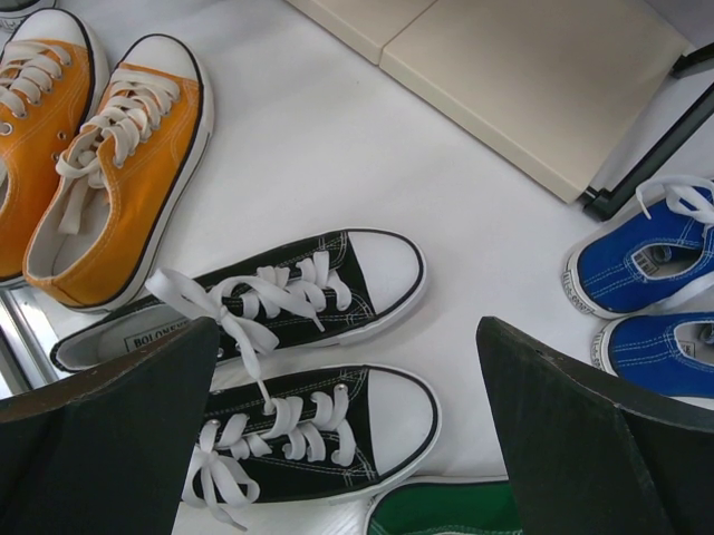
Input: Which sideways error, right or left from the camera's view, does the green shoe at (x=430, y=506) have when the gripper is the reference?
[a] left
[b] right
Output: b
Input: Is pulling the orange shoe at (x=127, y=167) to the right in the photo a way to move it away from the black shoe at (x=340, y=284)?
[a] yes
[b] no
Output: b
Input: Suppose the orange shoe at (x=127, y=167) leans over sideways onto the green shoe at (x=430, y=506). Which side of the orange shoe at (x=127, y=167) should be propped, left or right, camera's view?
[a] left
[b] right
Output: b
